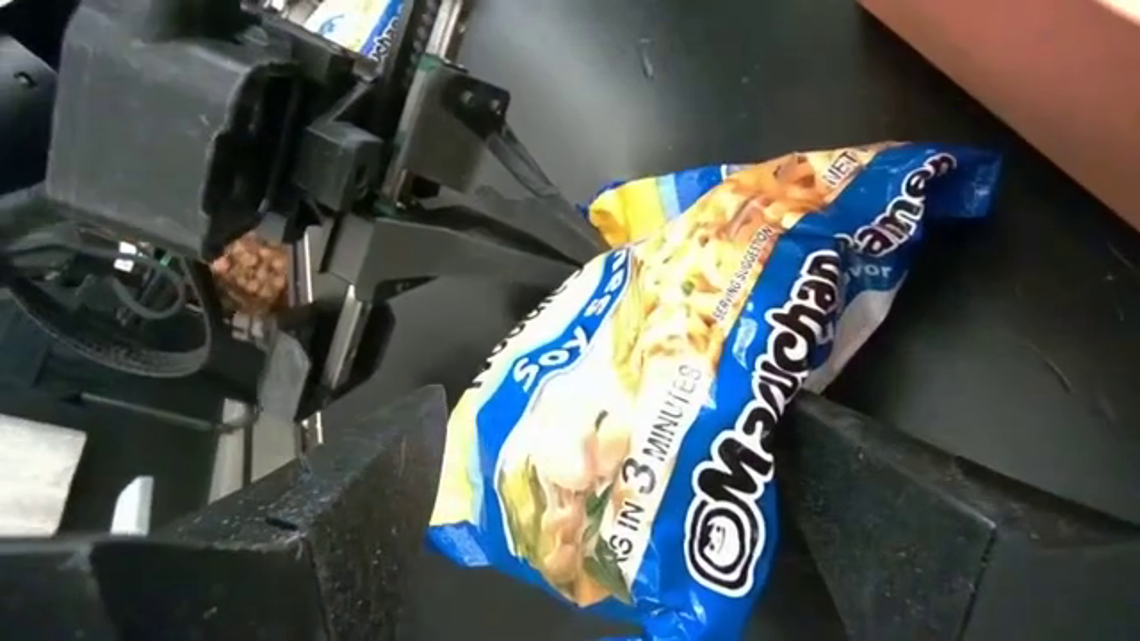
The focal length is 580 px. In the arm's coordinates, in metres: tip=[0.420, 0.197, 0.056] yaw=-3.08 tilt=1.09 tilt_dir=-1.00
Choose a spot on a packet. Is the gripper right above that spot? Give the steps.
Packet: at (711, 410)
Spot straight below the gripper: (622, 415)
Gap right in the picture ≈ 0.021 m
Gap up in the picture ≈ -0.005 m
Picture right, in the arm's axes = (cos(yaw), sin(yaw)) = (cos(-3.08), sin(-3.08)) = (-0.998, -0.062)
Picture up, in the arm's axes = (-sin(yaw), cos(yaw)) = (0.062, -0.998)
Move = gap right × picture right + gap up × picture up = 0.021 × (-0.998, -0.062) + (-0.005) × (0.062, -0.998) = (-0.021, 0.004) m
Target = tip + move = (0.420, 0.197) + (-0.021, 0.004) = (0.399, 0.201) m
Length of the move = √((-0.021)² + 0.004²) = 0.021 m
Lined up (within 0.02 m)? 0.021 ≥ 0.02, so no
